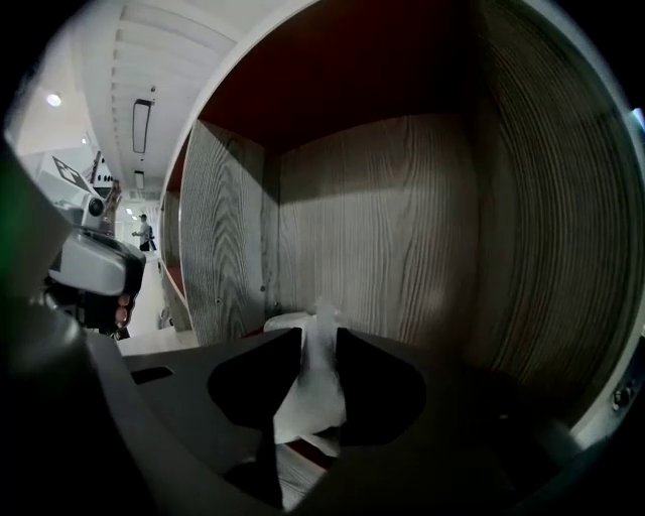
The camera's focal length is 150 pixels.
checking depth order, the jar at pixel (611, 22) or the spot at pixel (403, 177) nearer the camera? Not in frame.
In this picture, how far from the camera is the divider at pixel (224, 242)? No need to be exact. About 0.16 m.
